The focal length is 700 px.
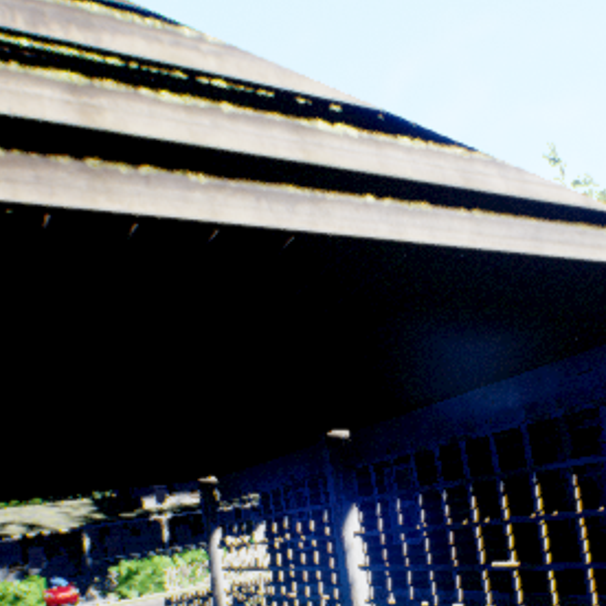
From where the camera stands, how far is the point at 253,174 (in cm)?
240

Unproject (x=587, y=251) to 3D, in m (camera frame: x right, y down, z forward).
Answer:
(1.24, -0.22, 2.99)

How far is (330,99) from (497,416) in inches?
152

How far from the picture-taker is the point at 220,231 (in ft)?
7.50

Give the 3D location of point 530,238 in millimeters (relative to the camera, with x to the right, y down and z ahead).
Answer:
(937, -255, 2857)

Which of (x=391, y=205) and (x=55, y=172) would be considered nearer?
(x=55, y=172)

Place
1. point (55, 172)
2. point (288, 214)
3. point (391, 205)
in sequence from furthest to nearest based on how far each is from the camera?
1. point (391, 205)
2. point (288, 214)
3. point (55, 172)

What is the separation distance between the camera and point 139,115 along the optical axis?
2300mm

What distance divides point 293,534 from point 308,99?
17.0m

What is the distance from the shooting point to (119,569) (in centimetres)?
3526

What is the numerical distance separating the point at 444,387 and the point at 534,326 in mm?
1866

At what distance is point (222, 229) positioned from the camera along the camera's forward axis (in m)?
2.29

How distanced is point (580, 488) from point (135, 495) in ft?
161

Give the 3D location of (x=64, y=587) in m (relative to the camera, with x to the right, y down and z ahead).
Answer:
(-12.45, 15.23, 37.56)

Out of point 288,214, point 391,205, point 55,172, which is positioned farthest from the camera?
point 391,205

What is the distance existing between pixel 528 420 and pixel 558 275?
2.29 m

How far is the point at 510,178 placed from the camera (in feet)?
9.54

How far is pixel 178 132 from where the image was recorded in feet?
7.66

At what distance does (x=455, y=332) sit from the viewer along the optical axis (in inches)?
153

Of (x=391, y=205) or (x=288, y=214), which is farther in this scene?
(x=391, y=205)

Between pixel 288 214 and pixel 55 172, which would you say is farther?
pixel 288 214

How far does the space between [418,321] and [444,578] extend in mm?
10049

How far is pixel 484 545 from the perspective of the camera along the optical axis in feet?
36.4
